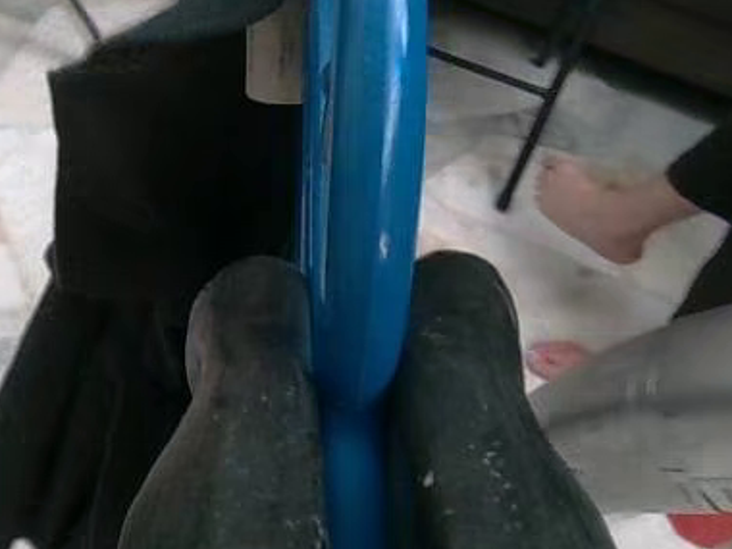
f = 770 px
Along the camera's viewing axis, point (405, 295) is 74 millimeters out.
Along the camera's viewing axis, point (584, 418) is 473 millimeters out.
Along the camera's viewing axis, point (316, 390) is 74 millimeters out.
Along the camera's viewing axis, point (363, 384) is 73 millimeters out.
Along the camera's viewing axis, point (711, 397) is 405 millimeters out.
Along the camera's viewing axis, point (197, 420) is 65 millimeters out.
Point (603, 237) sits 1110 millimeters from the camera.
